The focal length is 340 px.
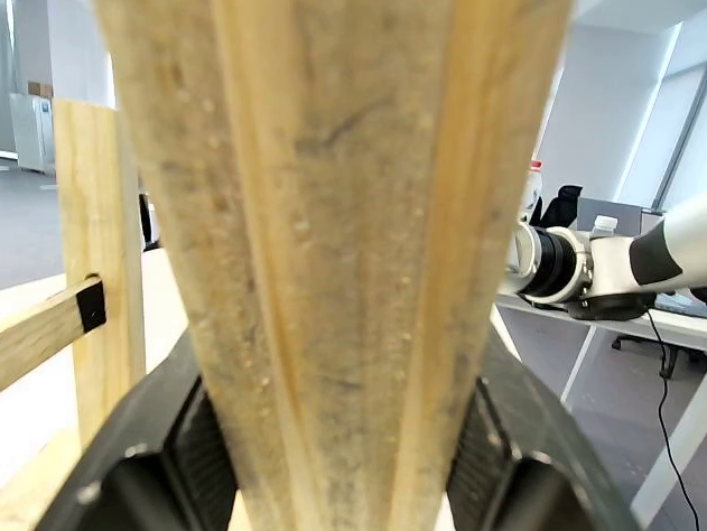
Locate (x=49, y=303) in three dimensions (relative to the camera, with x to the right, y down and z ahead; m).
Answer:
(-0.155, 0.019, 0.172)

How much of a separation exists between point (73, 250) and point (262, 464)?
0.201 metres

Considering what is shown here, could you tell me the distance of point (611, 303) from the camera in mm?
330

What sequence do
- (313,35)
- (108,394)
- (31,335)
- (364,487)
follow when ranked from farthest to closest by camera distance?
(108,394)
(31,335)
(364,487)
(313,35)

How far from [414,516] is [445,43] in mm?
82

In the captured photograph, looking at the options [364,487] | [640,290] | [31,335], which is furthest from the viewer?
[640,290]

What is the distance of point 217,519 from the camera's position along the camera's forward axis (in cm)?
6.1

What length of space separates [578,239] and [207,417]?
1.297ft

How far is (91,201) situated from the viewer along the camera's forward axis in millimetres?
190

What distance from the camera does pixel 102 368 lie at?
215mm

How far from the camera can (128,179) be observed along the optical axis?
0.195 meters

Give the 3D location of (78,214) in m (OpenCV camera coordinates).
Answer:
(-0.154, -0.028, 0.191)

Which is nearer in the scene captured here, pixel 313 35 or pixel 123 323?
pixel 313 35

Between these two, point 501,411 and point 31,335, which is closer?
point 501,411

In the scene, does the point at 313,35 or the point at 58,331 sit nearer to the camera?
the point at 313,35

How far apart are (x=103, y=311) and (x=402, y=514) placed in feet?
0.692

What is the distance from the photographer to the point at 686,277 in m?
0.287

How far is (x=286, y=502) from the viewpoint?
0.220 feet

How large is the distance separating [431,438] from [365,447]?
0.48 inches

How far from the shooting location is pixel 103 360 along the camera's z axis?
213 millimetres

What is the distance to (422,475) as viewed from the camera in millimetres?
64

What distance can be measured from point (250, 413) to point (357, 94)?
0.174 ft

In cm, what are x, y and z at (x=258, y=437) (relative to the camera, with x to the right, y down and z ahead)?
(-1.7, 3.2, 6.1)
